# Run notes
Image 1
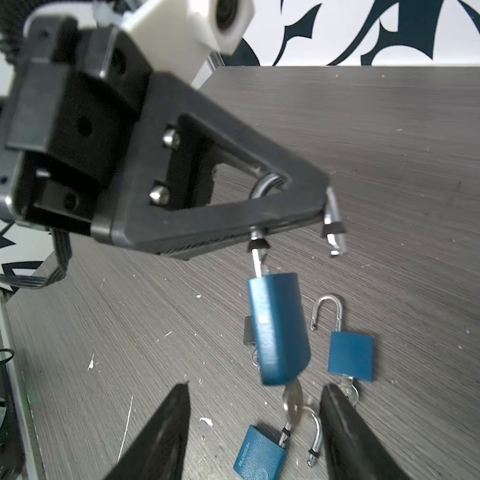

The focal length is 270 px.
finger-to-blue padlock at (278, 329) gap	0.9 in
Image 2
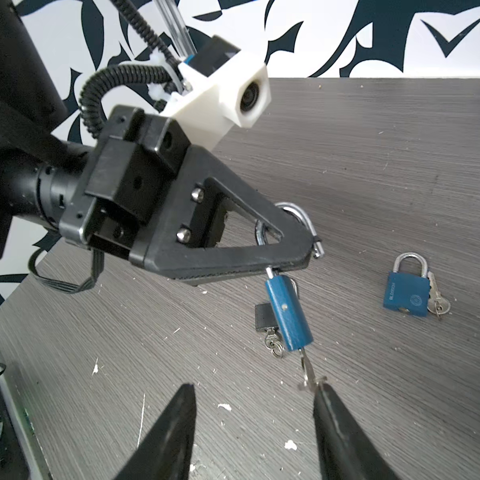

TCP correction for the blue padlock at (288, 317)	Right 0.7 in, up 0.0 in
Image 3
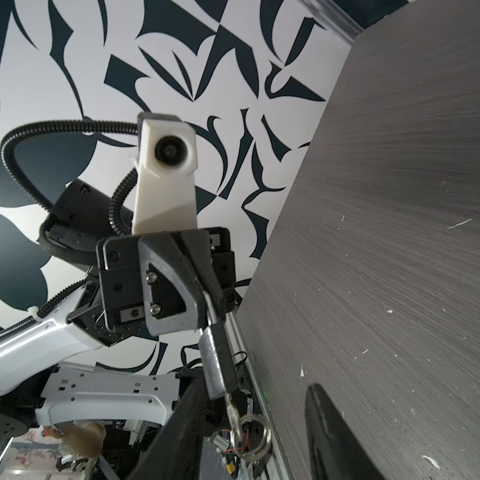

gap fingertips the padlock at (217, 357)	1.4 in
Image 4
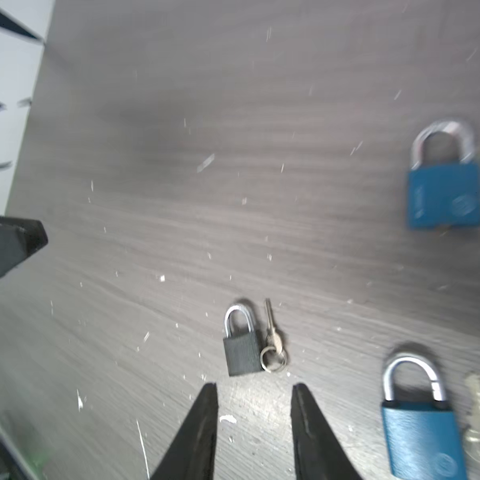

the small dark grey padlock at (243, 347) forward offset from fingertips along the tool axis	3.6 in
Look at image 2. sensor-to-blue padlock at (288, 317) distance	5.1 in
